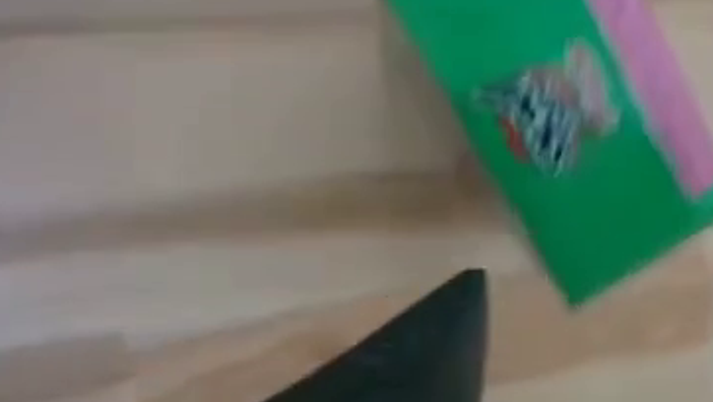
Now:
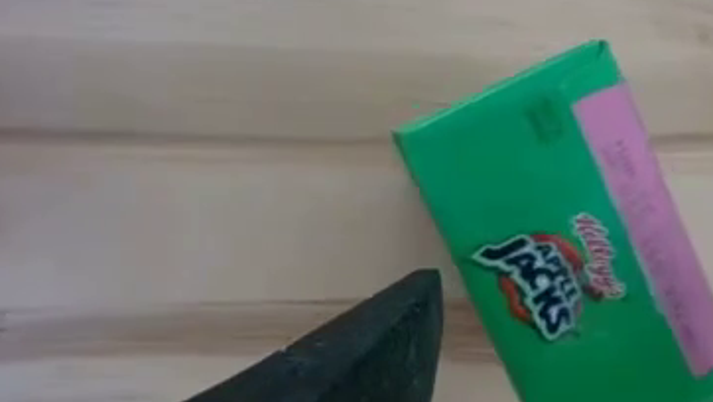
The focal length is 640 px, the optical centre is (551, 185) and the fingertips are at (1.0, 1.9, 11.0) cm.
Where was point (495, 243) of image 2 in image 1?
[492, 82]
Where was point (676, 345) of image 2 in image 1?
[669, 174]
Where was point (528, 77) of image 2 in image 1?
out of view
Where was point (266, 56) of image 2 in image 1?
out of view
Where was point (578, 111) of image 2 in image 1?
out of view
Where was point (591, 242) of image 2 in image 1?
[585, 75]
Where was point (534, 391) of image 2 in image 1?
[539, 221]
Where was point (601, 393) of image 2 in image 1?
[602, 222]
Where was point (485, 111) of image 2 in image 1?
out of view
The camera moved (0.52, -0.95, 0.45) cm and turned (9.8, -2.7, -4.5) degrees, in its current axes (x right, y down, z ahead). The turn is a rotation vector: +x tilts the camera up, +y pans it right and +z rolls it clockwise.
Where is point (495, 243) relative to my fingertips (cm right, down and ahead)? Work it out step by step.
Match in image 1: (492, 82)
Lens distortion: small
With the camera's turn undone = (492, 82) rotated by (-9.8, 2.7, 4.5) degrees = (527, 189)
Disparity in y = 189 - 243 = -54 px
Pixels from centre = 189 - 185 = 4 px
Depth = (focal length * move down - pixels from centre * move ahead) / disparity = (640 * (-0.95) - 4 * 0.45) / (-54) = (-608 - 1.8) / (-54) = -609.8 / (-54) = 11.3 cm
Right of the camera = (x - centre x) * depth / focal length = (495 - 551) * 11.3 / 640 = -1.0 cm
Down from the camera = (y - centre y) * depth / focal length = (243 - 185) * 11.3 / 640 = 1.0 cm
From the fingertips = (right, down, depth) - fingertips = (-1.0, 1.0, 11.3) - (1.0, 1.9, 11.0) = (-2.0, -0.9, 0.3) cm
Between the fingers? maybe
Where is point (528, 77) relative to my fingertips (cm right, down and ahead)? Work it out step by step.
Match in image 1: out of view, so can't triangulate
Estimated depth ≈ 11.3 cm
Right of the camera = (x - centre x) * depth / focal length = (528 - 551) * 11.3 / 640 = -0.4 cm
Down from the camera = (y - centre y) * depth / focal length = (77 - 185) * 11.3 / 640 = -1.9 cm
From the fingertips = (right, down, depth) - fingertips = (-0.4, -1.9, 11.3) - (1.0, 1.9, 11.0) = (-1.4, -3.8, 0.3) cm
Between the fingers? no
